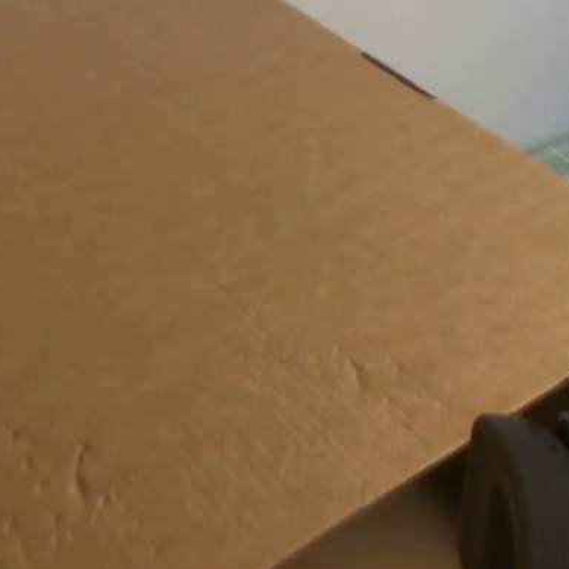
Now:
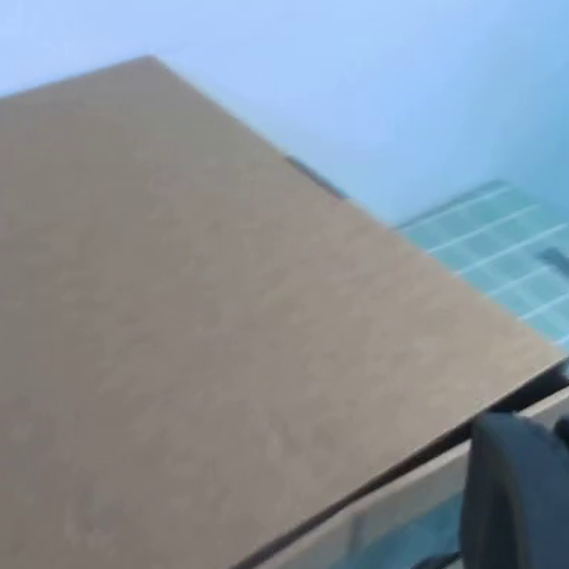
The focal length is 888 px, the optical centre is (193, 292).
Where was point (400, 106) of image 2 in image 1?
[446, 31]
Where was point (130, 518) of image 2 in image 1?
[147, 481]
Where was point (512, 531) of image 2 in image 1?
on the gripper
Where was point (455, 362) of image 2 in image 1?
out of view
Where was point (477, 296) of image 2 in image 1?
out of view
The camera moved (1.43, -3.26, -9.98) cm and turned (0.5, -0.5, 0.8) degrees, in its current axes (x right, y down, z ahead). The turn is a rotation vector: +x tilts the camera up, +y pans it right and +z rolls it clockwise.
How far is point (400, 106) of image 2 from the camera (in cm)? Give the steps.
Match in image 1: (446, 31)
Lens distortion: small
With the camera's turn undone = (446, 31) rotated by (-0.5, 0.5, -0.8) degrees = (450, 35)
Parallax in y = 35 - 106 = -71 px
Pixels from centre = 35 - 292 = -257 px
Depth = (focal length * move down - pixels from centre * move ahead) / parallax = (888 * (-3.26) - (-257) * (-9.98)) / (-71) = (-2894.88 - 2564.86) / (-71) = -5459.74 / (-71) = 76.9 cm
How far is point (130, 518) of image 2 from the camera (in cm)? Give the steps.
Match in image 1: (147, 481)
Lens distortion: small
With the camera's turn undone = (147, 481) rotated by (-0.5, 0.5, -0.8) degrees = (157, 490)
Parallax in y = 490 - 518 = -28 px
Pixels from centre = 490 - 292 = 198 px
Depth = (focal length * move down - pixels from centre * move ahead) / parallax = (888 * (-3.26) - 198 * (-9.98)) / (-28) = (-2894.88 - (-1976.04)) / (-28) = -918.84 / (-28) = 32.8 cm
